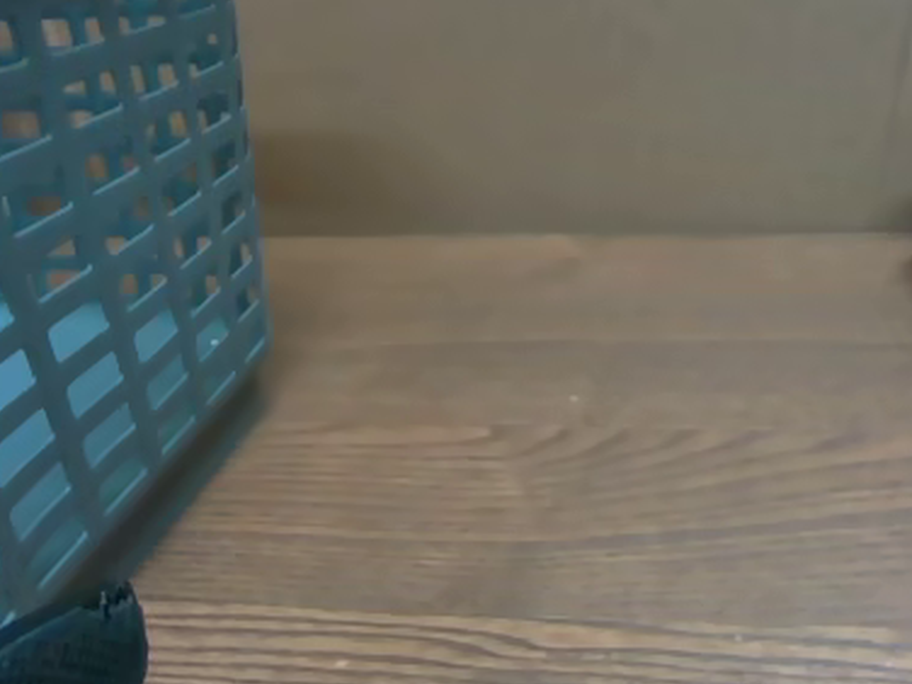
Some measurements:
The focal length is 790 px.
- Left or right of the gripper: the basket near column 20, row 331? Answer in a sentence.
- The basket near column 20, row 331 is positioned to the gripper's left.
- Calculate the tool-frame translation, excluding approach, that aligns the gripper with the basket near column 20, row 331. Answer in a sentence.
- To line the gripper up with the basket near column 20, row 331 in its own frame, it should move 16.3 cm left and 3.0 cm down.
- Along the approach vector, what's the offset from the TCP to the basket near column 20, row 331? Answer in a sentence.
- Ignoring sideways offset, the basket near column 20, row 331 is ahead of the fingertips along the gripper's pointing direction by 14.8 cm.
